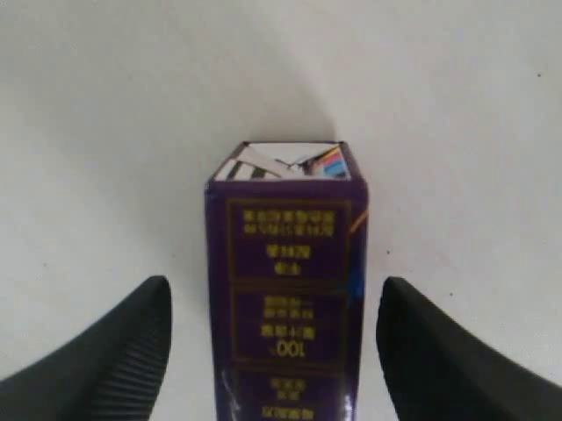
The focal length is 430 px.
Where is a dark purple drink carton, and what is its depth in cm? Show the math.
Position in the image: (289, 290)
Edge pixels: (208, 281), (364, 281)
Span in the image = 364 - 208 = 156 px
Real span ~ 3.3 cm
Distance = focal length * real span / span in the image = 430 * 3.3 / 156 = 9.1 cm
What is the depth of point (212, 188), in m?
0.09
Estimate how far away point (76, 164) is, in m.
0.14
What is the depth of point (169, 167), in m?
0.14
